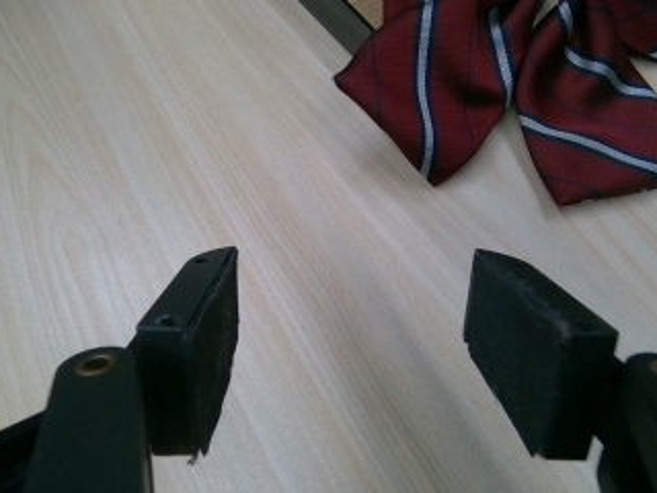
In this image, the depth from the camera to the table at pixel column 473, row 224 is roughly 18.0 centimetres.
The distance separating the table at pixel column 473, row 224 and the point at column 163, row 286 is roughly 12.9 centimetres.
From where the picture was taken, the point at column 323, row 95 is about 20.7 centimetres away.
